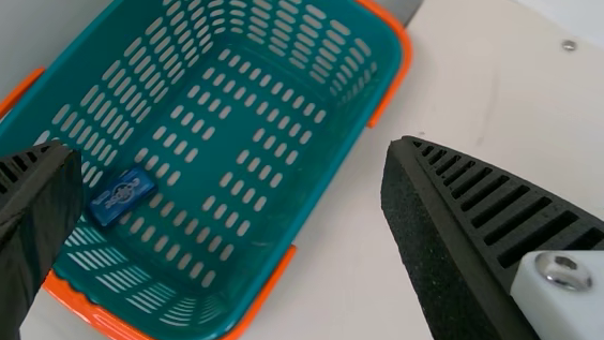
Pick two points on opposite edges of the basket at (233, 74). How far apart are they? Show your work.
True span: about 26.3 cm
Opposite edges: (63, 54), (308, 213)
Apparent span = sqrt((308 - 63)^2 + (213 - 54)^2) = 292 px
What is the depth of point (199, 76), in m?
0.590
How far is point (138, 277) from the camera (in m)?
0.435
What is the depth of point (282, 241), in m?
0.331
